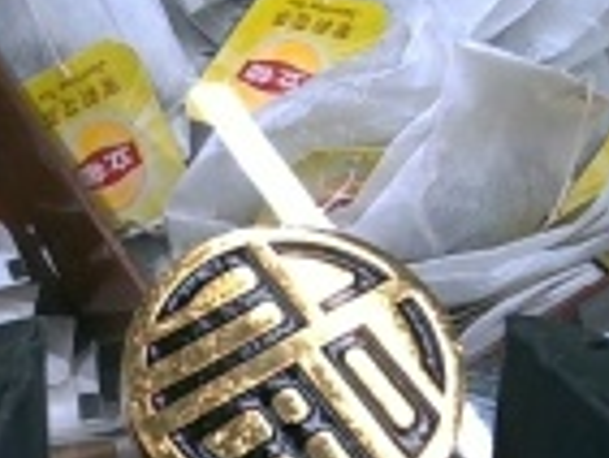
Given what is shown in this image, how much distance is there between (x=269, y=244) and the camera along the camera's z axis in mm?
96

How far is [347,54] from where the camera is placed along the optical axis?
160mm

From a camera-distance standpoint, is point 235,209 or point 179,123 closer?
point 235,209

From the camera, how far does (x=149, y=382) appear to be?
0.091 meters

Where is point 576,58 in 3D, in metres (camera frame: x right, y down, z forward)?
(0.047, -0.029, 0.174)

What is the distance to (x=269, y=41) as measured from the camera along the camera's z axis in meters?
0.169

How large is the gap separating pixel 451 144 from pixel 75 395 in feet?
0.230

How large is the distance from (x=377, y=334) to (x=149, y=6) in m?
0.098

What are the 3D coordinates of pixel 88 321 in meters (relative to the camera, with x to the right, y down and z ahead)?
(-0.032, 0.014, 0.137)

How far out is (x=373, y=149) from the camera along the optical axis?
0.149m

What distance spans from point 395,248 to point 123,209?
48 mm

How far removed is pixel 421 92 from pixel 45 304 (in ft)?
0.220

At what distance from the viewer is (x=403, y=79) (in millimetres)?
151

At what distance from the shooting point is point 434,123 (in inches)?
5.99

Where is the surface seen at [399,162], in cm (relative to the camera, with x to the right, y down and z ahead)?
(1.4, -1.0, 15.0)

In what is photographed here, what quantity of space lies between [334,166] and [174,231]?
27 mm

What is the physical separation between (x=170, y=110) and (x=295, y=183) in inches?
1.29

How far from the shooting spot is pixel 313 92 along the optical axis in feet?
0.475

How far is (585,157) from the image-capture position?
0.160 metres
